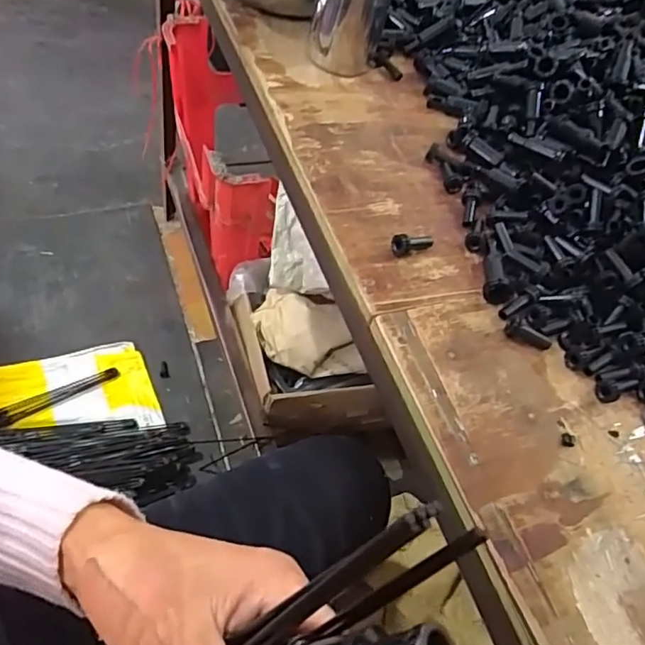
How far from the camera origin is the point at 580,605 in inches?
13.77

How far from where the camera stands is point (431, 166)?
57.9 centimetres

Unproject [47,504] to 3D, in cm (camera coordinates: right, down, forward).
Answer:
(-12.1, 8.0, 24.7)

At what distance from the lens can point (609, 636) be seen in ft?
1.126

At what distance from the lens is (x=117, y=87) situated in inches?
63.98

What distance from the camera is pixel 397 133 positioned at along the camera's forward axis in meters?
0.600

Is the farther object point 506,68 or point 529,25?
point 529,25

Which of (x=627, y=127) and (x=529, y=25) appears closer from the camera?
(x=627, y=127)

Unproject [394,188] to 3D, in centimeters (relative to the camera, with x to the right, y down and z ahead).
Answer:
(6.9, -12.9, 55.0)

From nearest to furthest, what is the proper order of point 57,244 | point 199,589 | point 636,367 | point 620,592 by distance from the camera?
point 199,589 → point 620,592 → point 636,367 → point 57,244

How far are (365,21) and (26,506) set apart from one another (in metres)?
0.618

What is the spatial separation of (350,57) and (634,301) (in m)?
0.404

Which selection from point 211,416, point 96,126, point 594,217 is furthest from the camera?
point 96,126

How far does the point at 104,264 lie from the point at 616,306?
1.145 metres

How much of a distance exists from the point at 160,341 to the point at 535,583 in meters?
1.033

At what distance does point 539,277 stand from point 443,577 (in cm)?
71.7

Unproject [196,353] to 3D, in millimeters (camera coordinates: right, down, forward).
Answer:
(-276, 68, 1237)

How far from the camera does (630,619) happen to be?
0.354 meters

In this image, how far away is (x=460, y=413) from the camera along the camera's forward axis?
0.416 m

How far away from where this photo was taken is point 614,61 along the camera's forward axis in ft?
2.020

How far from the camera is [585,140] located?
56.6 centimetres

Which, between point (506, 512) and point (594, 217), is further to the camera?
point (594, 217)

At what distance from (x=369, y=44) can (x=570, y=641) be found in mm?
616
